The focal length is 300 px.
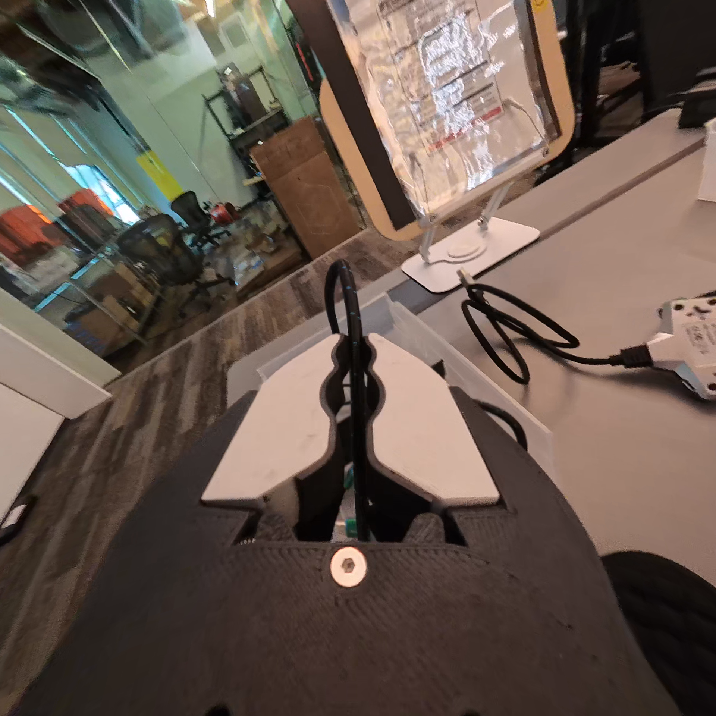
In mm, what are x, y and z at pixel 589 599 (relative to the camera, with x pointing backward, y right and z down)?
(-49, 38, 40)

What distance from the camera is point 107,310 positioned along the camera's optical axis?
2798mm

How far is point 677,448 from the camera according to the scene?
0.855 feet

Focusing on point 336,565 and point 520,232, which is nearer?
point 336,565

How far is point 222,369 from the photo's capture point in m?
2.164

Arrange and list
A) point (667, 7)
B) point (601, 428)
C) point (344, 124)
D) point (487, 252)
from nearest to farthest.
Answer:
point (601, 428)
point (344, 124)
point (487, 252)
point (667, 7)

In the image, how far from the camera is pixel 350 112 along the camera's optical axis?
0.399 metres

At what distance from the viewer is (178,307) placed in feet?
11.625

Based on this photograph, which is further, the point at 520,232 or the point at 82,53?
the point at 82,53

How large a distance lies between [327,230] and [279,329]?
1.116 metres

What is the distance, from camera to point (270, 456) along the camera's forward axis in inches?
2.89

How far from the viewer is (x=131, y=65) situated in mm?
4450

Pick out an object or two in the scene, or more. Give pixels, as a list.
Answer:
- braided cable [345,279]

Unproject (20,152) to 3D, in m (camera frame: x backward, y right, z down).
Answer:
(-4.119, -4.624, -2.820)

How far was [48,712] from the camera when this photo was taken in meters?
0.038

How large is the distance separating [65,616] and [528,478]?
2.073 meters

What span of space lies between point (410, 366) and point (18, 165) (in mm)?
6450

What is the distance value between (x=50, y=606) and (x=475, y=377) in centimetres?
214.1
